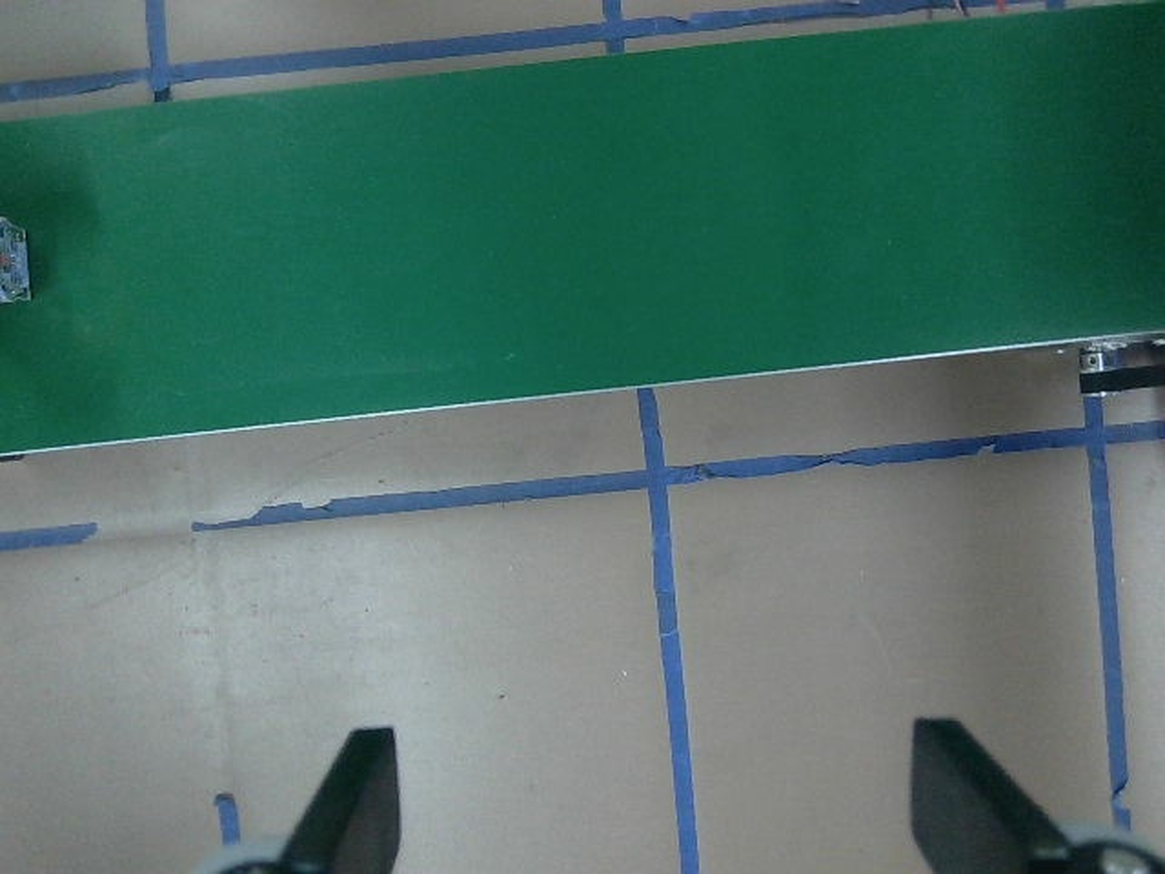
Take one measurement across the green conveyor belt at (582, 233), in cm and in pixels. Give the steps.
Actual size ~ 14.7 cm
Edge pixels: (564, 62), (599, 386)
Size in the image = sqrt((599 - 564)**2 + (386 - 62)**2) = 326 px
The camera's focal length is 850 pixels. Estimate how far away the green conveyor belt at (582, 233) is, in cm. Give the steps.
Distance from the camera = focal length * actual size / size in the image = 850 * 14.7 / 326 = 38.3 cm
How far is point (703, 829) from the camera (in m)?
0.462
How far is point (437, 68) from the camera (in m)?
0.448
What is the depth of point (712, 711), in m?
0.460
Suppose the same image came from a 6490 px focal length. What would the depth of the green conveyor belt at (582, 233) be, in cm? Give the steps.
Distance from the camera = focal length * actual size / size in the image = 6490 * 14.7 / 326 = 292.6 cm
